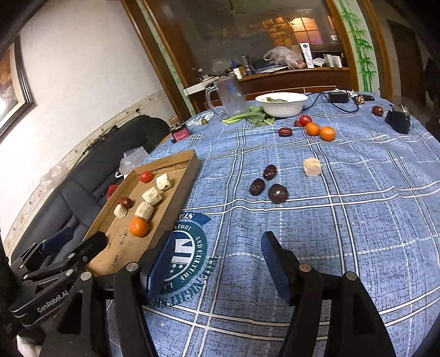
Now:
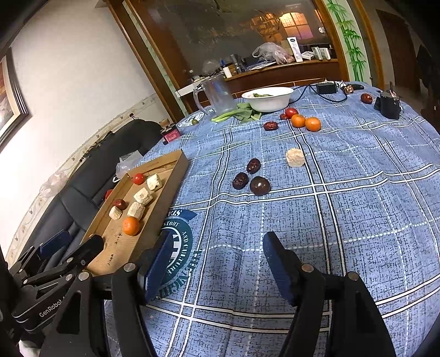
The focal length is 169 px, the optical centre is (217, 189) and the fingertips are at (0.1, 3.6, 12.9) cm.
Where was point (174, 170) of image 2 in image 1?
[186, 171]
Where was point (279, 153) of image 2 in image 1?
[295, 161]
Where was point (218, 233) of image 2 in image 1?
[236, 241]
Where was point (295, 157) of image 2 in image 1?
[313, 166]
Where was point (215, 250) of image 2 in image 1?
[234, 258]
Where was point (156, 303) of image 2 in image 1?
[167, 310]
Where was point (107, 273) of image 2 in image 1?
[110, 273]
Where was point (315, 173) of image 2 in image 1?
[331, 183]
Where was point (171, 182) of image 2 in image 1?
[183, 183]
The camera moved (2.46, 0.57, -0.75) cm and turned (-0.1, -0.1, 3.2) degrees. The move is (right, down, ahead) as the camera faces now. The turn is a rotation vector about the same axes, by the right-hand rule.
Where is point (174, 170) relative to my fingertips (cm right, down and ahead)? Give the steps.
Same point in image 1: (186, 171)
Lens distortion: too large to triangulate
Depth ~ 31.3 cm
Right of the camera ~ -8.2 cm
Down from the camera ~ -3.6 cm
Offset = (right, down, depth) - fingertips = (-8.2, -3.6, 31.3) - (0.1, 3.6, 12.9) = (-8.3, -7.2, 18.4) cm
Would closing now pinch that exact spot? no
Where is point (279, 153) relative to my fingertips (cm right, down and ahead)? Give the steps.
Same point in image 1: (295, 161)
Lens distortion: too large to triangulate
Depth ~ 27.2 cm
Right of the camera ~ 10.7 cm
Down from the camera ~ -6.2 cm
Offset = (right, down, depth) - fingertips = (10.7, -6.2, 27.2) - (0.1, 3.6, 12.9) = (10.6, -9.8, 14.3) cm
Would closing now pinch that exact spot? no
